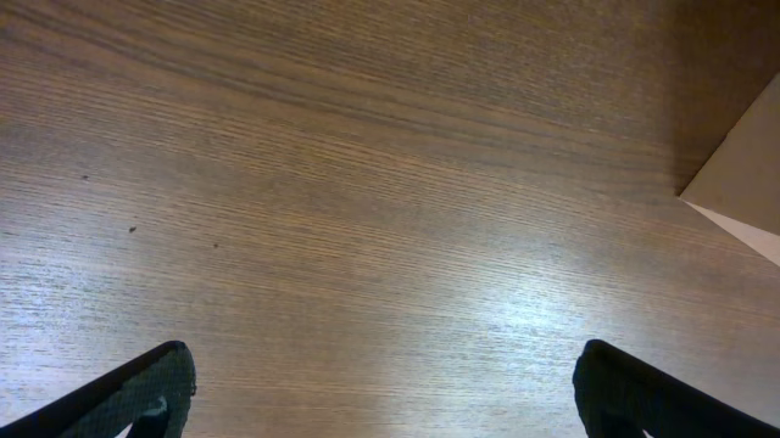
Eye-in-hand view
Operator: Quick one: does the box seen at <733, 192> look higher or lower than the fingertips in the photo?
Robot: Higher
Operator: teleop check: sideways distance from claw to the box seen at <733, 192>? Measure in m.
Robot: 0.201m right
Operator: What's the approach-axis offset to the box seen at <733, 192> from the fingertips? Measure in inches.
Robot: Approx. 5.6in
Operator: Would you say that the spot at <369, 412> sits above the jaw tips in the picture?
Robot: No
